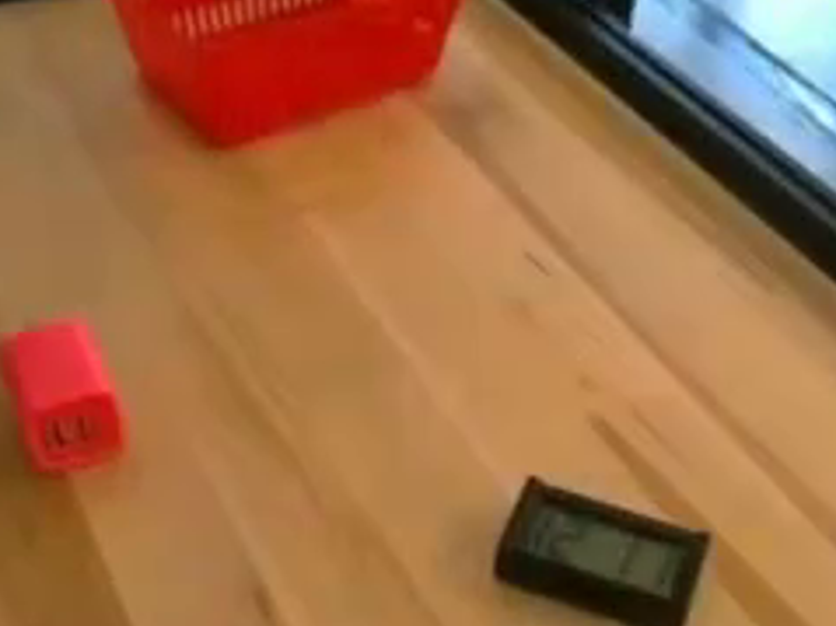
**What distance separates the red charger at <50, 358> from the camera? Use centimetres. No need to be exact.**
39 centimetres

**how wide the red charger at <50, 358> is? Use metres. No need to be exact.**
0.03 metres

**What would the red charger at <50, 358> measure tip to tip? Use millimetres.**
51 millimetres

